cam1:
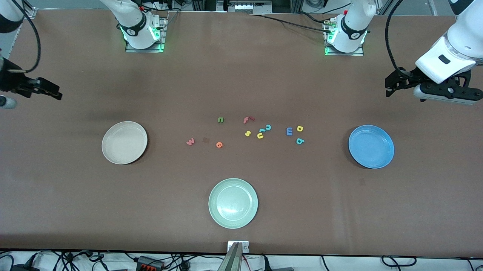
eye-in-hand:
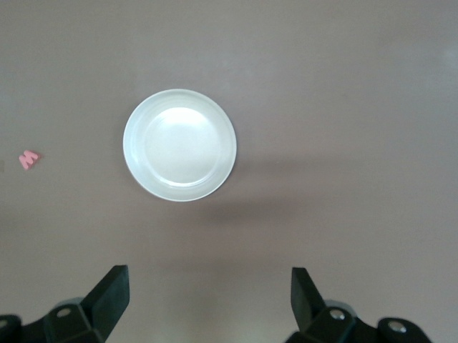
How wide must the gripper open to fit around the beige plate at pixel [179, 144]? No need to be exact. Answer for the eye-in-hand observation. 20 centimeters.
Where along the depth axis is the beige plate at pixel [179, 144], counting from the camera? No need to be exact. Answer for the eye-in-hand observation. 51 centimeters.
